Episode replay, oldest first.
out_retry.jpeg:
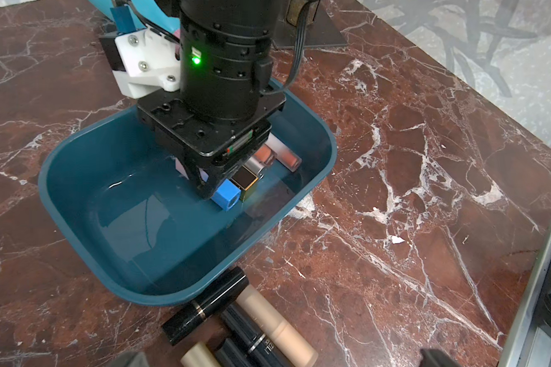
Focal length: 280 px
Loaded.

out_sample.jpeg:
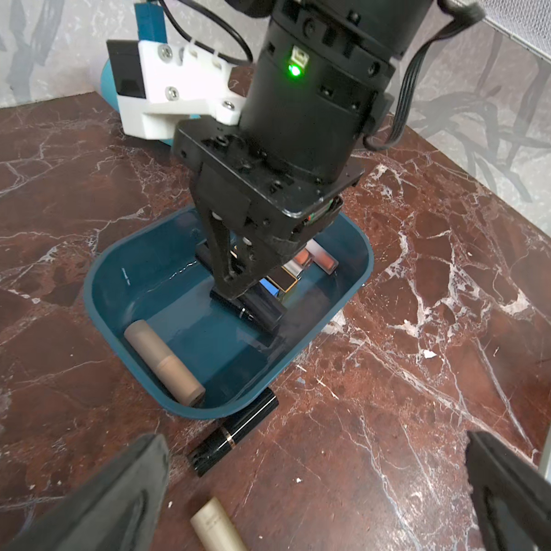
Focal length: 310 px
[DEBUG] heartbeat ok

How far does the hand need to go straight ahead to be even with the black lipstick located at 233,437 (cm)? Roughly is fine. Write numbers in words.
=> Ten centimetres
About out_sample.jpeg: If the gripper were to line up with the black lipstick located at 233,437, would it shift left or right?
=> Left
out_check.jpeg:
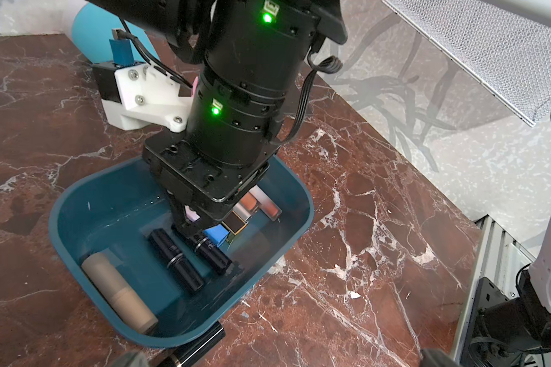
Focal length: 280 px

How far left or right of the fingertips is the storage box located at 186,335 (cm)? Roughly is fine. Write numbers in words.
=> Left: seven centimetres
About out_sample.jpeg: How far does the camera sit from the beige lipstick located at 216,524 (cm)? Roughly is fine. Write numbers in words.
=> Twenty-one centimetres
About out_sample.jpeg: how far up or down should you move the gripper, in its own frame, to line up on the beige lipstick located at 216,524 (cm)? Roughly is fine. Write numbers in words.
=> Down: fifteen centimetres
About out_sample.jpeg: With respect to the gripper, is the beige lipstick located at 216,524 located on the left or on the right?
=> Left
